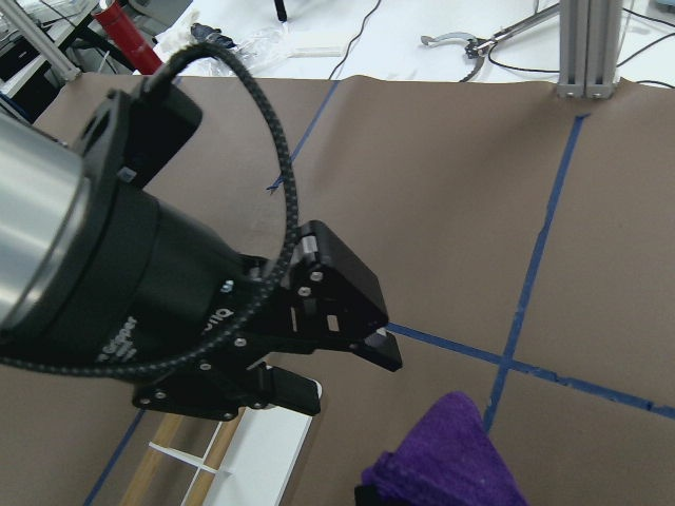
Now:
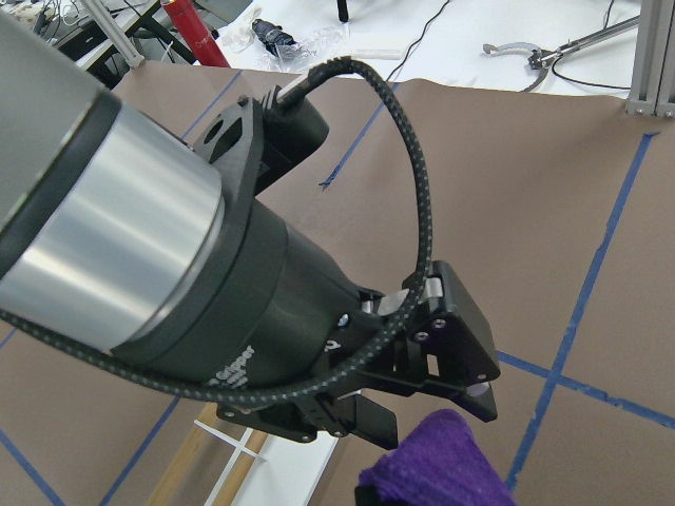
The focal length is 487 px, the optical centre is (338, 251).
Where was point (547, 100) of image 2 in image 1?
[482, 88]
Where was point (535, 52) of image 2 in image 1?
[470, 41]
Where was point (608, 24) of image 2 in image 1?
[538, 9]
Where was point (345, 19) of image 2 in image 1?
[284, 18]
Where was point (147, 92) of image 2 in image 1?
[85, 106]
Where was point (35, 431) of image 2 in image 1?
out of view
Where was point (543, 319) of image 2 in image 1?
[492, 307]
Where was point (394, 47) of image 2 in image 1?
[335, 44]
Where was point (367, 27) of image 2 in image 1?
[307, 26]
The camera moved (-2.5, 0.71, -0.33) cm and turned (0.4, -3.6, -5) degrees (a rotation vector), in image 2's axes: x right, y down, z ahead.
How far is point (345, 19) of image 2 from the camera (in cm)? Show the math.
Same point in image 1: (284, 18)
Lens distortion: small
Corrected for the turn = (284, 18) rotated by (-0.4, 3.6, 5) degrees = (335, 21)
Disparity in x = 335 - 345 = -10 px
Pixels from centre = 335 - 338 = -3 px
Depth = (focal length * move right - pixels from centre * move ahead) / disparity = (487 * (-2.5) - (-3) * (-0.33)) / (-10) = (-1217.5 - 0.99) / (-10) = -1218.49 / (-10) = 121.8 cm
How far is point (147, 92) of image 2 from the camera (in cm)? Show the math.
Same point in image 1: (85, 106)
Lens distortion: small
Corrected for the turn = (85, 106) rotated by (-0.4, 3.6, 5) degrees = (136, 94)
Disparity in x = 136 - 147 = -11 px
Pixels from centre = 136 - 338 = -202 px
Depth = (focal length * move right - pixels from centre * move ahead) / disparity = (487 * (-2.5) - (-202) * (-0.33)) / (-11) = (-1217.5 - 66.66) / (-11) = -1284.16 / (-11) = 116.7 cm
